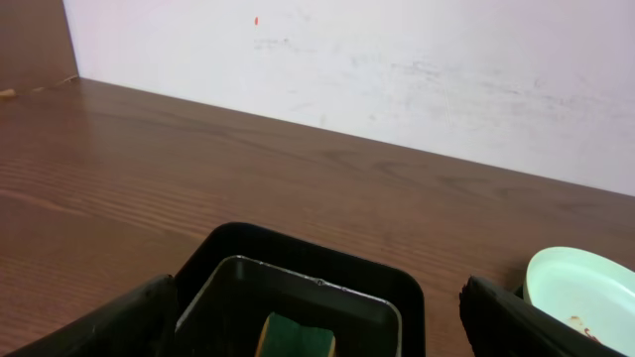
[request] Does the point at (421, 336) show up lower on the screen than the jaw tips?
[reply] Yes.
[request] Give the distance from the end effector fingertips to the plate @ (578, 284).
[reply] Around 36.9 cm to the plate @ (578, 284).
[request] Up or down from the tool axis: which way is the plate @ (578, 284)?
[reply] It's down.
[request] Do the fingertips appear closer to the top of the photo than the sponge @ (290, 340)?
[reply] Yes.
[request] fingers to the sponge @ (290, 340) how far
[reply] About 15.0 cm straight-line.
